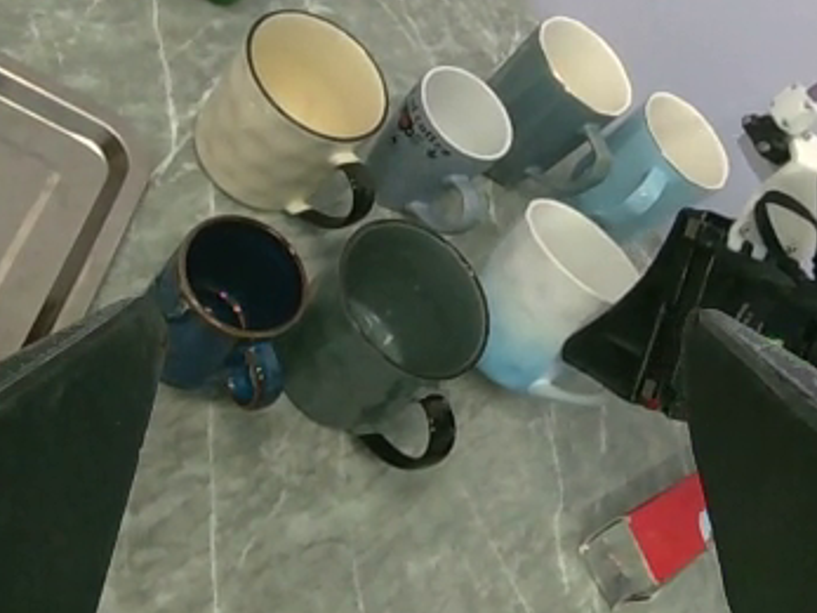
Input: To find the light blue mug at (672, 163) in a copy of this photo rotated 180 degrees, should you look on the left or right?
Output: left
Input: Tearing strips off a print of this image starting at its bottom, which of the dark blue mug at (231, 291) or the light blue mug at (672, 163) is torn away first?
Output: the dark blue mug
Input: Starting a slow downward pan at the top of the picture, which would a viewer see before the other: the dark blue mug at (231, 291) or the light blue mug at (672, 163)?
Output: the light blue mug
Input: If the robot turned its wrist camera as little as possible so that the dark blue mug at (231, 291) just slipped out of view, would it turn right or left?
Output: right
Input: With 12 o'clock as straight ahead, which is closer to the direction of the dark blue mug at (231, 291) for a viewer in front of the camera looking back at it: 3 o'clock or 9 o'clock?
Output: 3 o'clock
